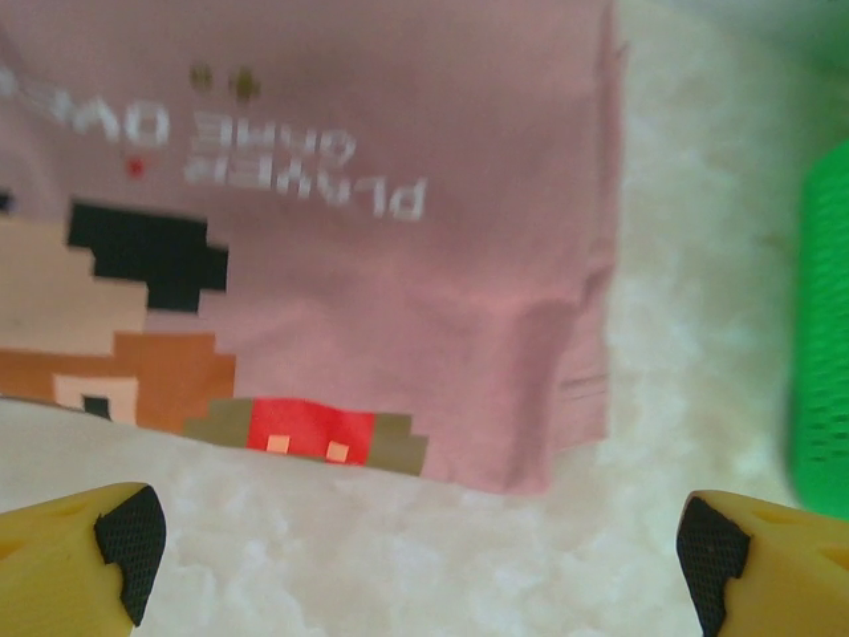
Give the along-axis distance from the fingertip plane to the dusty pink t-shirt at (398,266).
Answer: approximately 109 mm
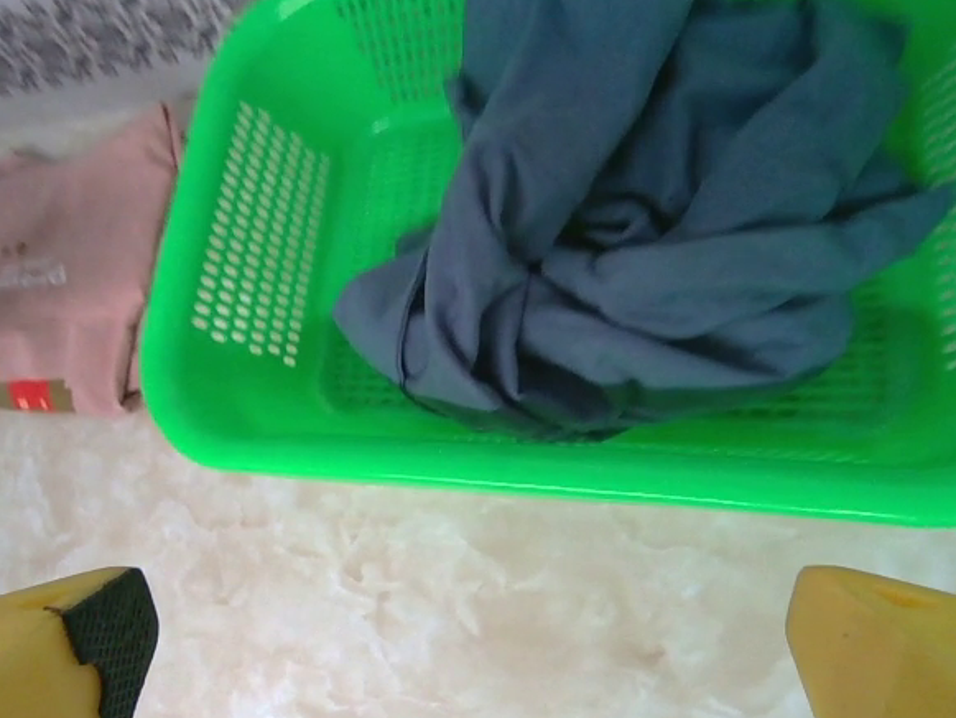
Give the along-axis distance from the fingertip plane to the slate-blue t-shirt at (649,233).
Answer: approximately 191 mm
